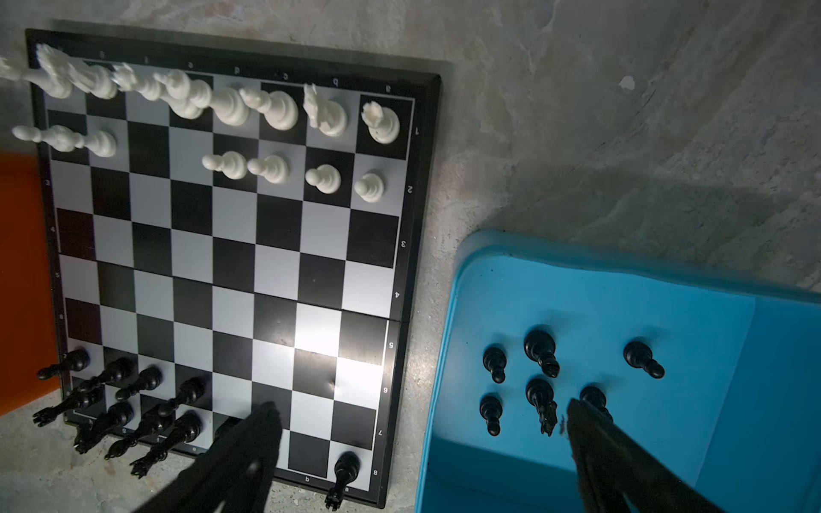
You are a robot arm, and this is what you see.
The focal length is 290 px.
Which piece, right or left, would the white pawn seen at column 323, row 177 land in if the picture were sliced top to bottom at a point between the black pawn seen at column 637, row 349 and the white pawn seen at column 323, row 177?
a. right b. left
b
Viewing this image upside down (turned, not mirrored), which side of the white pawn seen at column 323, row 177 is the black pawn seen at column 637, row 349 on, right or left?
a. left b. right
a
